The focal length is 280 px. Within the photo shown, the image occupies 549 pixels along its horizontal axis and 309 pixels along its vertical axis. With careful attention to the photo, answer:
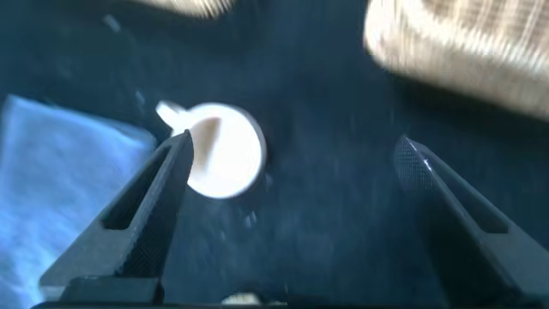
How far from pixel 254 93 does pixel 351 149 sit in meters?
0.079

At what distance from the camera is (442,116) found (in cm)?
18.8

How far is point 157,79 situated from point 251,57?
0.071 m

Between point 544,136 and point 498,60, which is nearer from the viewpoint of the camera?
point 498,60

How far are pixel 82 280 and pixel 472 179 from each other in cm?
22.4

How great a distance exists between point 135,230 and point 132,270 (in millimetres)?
10

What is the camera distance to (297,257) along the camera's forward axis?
0.214m

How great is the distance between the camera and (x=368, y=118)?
7.58 inches

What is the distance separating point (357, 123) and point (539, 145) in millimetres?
121

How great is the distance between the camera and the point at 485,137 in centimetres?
18.7

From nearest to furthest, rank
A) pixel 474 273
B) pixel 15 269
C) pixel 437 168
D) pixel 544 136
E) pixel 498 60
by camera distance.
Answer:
pixel 474 273, pixel 437 168, pixel 498 60, pixel 544 136, pixel 15 269

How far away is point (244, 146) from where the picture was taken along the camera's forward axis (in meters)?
0.170

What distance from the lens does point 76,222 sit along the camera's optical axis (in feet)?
0.707

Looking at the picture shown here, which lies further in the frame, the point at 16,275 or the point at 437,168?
the point at 16,275

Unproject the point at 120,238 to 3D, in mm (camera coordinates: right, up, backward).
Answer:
(-40, -21, -73)

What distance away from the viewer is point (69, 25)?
0.662 ft

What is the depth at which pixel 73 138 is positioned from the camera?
0.209 meters

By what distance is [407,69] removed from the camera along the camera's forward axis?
182mm

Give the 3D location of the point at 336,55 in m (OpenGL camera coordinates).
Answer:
(0.043, 0.069, -0.188)

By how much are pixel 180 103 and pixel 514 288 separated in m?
0.198

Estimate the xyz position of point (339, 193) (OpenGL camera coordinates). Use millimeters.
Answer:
(49, -26, -203)

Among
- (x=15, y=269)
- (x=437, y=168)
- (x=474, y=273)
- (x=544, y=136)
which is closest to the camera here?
(x=474, y=273)

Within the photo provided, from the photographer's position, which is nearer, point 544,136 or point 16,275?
point 544,136
